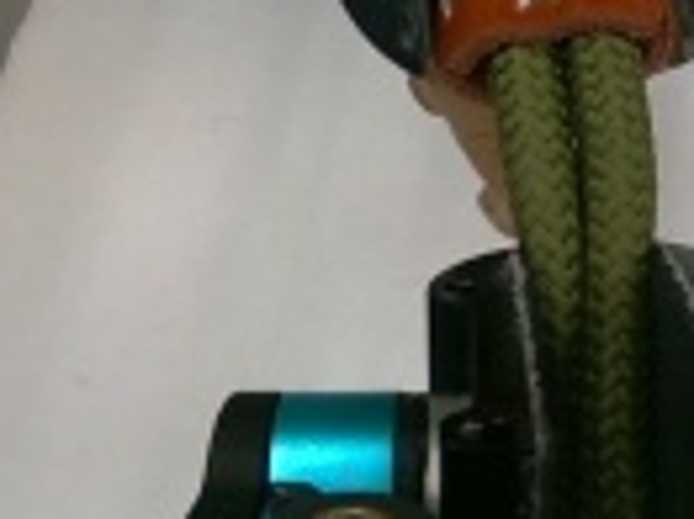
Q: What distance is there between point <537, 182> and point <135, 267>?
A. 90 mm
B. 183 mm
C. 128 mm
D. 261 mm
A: B
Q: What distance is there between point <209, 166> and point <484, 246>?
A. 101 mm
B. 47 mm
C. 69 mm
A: C
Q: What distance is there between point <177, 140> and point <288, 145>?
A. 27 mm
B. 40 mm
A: A
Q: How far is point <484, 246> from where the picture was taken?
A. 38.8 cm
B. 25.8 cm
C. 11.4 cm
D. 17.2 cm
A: B
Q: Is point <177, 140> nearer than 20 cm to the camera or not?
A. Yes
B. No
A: B
